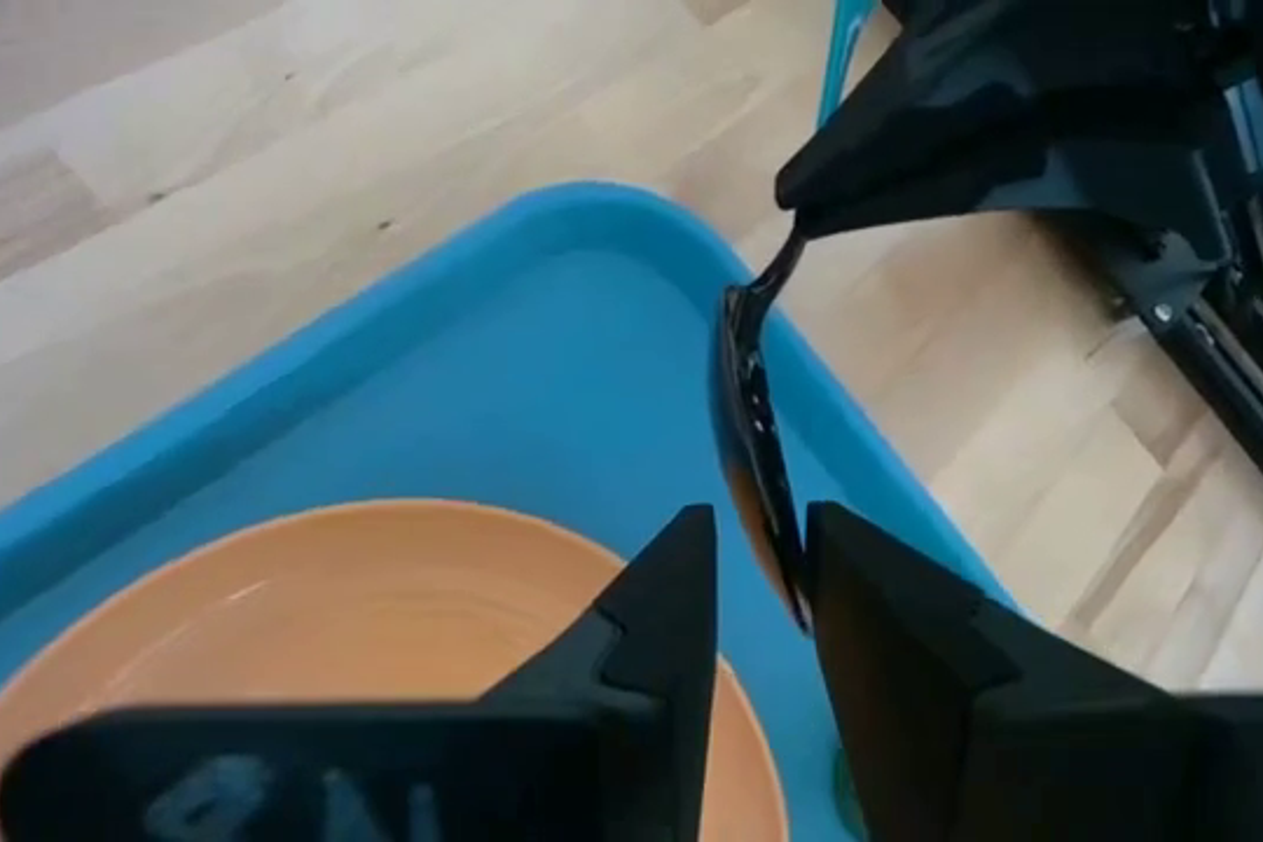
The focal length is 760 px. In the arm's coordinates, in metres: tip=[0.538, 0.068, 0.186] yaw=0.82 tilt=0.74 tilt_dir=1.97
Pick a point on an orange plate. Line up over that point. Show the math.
Orange plate: at (312, 609)
Going straight down, the gripper lands at: (535, 617)
Offset right in the picture: about -0.074 m
Offset up in the picture: about -0.001 m
Picture right, in the arm's axes = (cos(yaw), sin(yaw)) = (cos(0.82), sin(0.82)) = (0.682, 0.731)
Picture up, in the arm's axes = (-sin(yaw), cos(yaw)) = (-0.731, 0.682)
Move = offset right * picture right + offset up * picture up = -0.074 * (0.682, 0.731) + (-0.001) * (-0.731, 0.682) = (-0.050, -0.055) m
Goal = tip + move = (0.538, 0.068) + (-0.050, -0.055) = (0.488, 0.013) m
Distance to move = sqrt((-0.050)^2 + (-0.055)^2) = 0.074 m
Lined up already (within 0.02 m)? 0.074 >= 0.02, so no
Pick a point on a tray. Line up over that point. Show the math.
Tray: at (494, 384)
Going straight down, the gripper lands at: (535, 617)
Offset right in the picture: about -0.022 m
Offset up in the picture: about 0.086 m
Picture right, in the arm's axes = (cos(yaw), sin(yaw)) = (cos(0.82), sin(0.82)) = (0.682, 0.731)
Picture up, in the arm's axes = (-sin(yaw), cos(yaw)) = (-0.731, 0.682)
Move = offset right * picture right + offset up * picture up = -0.022 * (0.682, 0.731) + 0.086 * (-0.731, 0.682) = (-0.078, 0.043) m
Goal = tip + move = (0.538, 0.068) + (-0.078, 0.043) = (0.460, 0.111) m
Distance to move = sqrt((-0.078)^2 + 0.043^2) = 0.089 m
Lined up already (within 0.02 m)? 0.089 >= 0.02, so no
